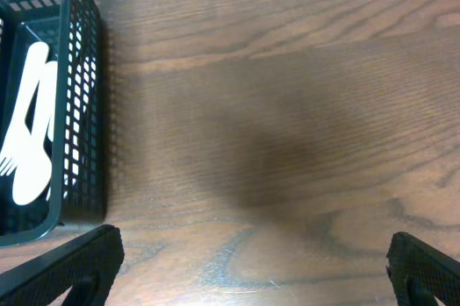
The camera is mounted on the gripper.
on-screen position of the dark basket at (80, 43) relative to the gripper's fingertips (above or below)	above
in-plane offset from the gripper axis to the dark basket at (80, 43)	left 16.6cm, then up 4.9cm
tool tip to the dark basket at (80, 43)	27.5cm
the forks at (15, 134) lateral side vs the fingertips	left
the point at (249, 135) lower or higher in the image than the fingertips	higher
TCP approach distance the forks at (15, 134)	19.5cm
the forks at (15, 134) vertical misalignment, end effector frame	down 3.7cm
